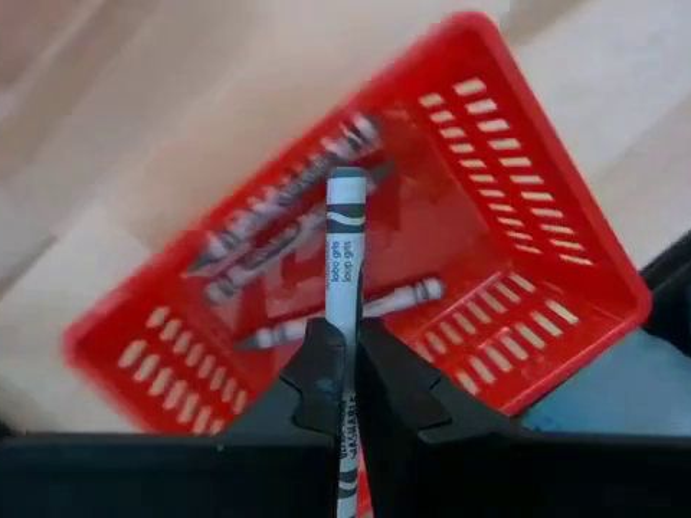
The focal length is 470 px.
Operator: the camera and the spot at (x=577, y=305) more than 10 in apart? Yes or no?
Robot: No
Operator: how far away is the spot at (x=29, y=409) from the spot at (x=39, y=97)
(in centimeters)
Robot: 13.5 cm
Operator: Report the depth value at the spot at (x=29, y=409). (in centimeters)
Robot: 19.6 cm
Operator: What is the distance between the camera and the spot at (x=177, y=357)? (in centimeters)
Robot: 17.4 cm
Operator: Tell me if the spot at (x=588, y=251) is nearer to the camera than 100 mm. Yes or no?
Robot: No
